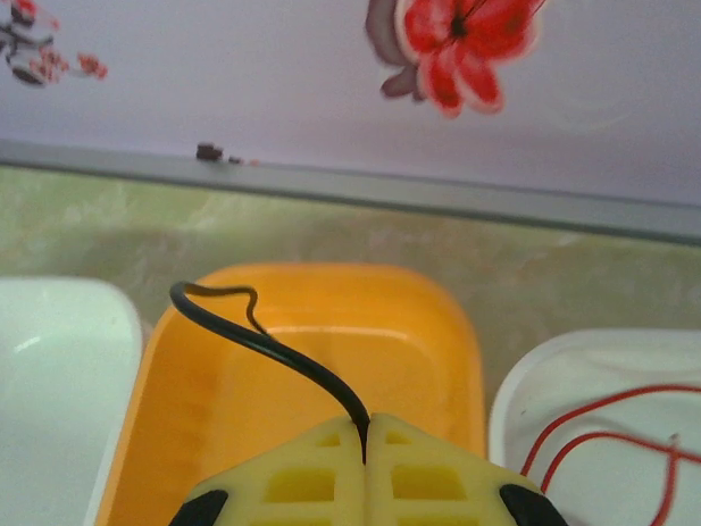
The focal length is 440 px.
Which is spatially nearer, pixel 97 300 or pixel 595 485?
pixel 595 485

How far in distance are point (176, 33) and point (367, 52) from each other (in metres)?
0.120

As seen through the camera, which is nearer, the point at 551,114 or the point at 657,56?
the point at 657,56

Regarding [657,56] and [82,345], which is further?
[82,345]

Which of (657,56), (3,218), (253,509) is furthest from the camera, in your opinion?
(3,218)

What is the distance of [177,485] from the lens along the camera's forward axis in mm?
232

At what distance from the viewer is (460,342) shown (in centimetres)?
20.1

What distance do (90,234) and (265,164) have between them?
0.489 ft

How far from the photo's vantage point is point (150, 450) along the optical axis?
216mm

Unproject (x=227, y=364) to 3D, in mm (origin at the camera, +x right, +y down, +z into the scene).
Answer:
(-74, 61, 268)

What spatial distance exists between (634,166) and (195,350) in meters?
0.287

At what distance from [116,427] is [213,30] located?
22.5 cm

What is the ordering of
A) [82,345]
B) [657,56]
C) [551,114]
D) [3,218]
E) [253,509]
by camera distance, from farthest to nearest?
[3,218], [82,345], [551,114], [657,56], [253,509]

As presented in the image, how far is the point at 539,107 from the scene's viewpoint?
25.3 cm

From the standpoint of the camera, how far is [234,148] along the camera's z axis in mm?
362

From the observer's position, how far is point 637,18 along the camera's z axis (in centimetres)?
19.7

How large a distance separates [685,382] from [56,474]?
0.356 metres

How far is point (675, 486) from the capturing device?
0.209 m

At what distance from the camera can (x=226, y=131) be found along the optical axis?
34.5 centimetres

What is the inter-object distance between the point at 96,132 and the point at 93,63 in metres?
0.094

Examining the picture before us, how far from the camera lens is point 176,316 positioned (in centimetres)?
23.1

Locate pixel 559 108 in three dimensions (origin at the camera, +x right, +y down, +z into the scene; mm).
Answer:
(119, -88, 250)

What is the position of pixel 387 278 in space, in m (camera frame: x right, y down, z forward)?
(0.018, 0.008, 0.217)
